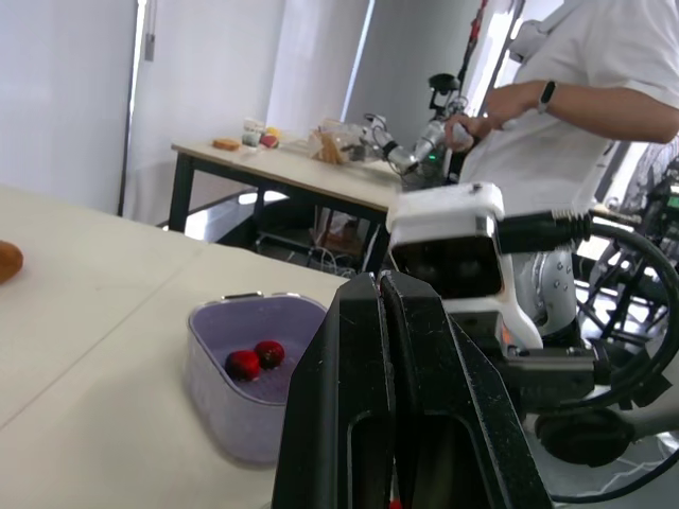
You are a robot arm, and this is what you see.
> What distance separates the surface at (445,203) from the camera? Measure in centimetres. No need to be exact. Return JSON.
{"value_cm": 16}
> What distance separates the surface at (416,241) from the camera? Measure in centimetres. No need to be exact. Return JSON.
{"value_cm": 16}
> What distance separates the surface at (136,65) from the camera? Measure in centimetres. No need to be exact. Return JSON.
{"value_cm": 115}
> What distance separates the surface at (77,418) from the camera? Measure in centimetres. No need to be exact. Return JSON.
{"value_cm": 33}
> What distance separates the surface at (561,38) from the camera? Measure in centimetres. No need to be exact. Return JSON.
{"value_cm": 90}
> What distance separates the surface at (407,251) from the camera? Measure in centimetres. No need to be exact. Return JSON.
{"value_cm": 16}
